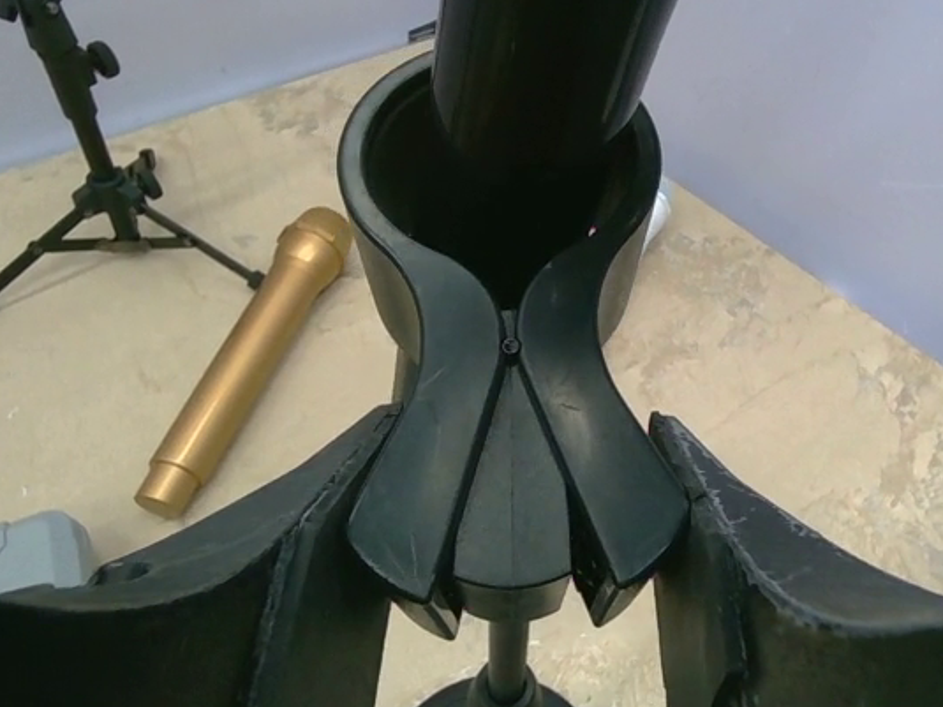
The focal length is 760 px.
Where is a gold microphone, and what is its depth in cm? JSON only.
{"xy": [312, 251], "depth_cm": 51.6}
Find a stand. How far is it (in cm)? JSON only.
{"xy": [115, 194], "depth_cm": 49.8}
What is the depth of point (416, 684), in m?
0.373
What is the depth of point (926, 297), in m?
0.590
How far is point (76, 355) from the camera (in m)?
0.482
